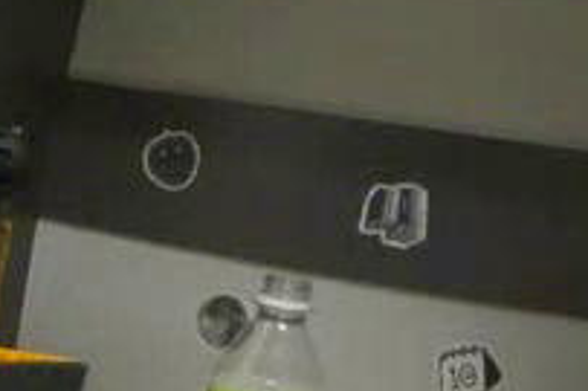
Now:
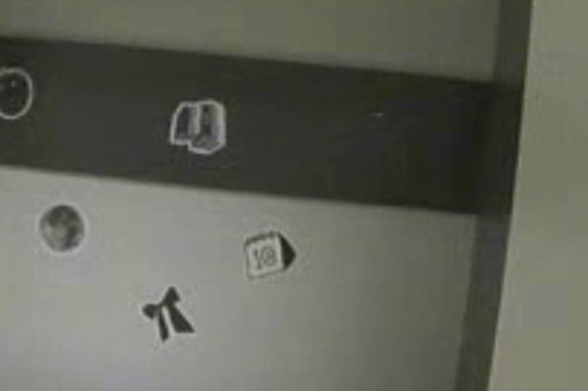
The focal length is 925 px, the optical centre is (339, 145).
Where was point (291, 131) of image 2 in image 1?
[507, 225]
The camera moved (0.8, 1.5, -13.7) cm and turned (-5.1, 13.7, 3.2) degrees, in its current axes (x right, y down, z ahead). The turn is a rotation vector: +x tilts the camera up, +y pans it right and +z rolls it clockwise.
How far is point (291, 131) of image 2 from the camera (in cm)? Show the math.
Same point in image 1: (507, 225)
Lens distortion: too large to triangulate
Estimated depth ≈ 69.5 cm
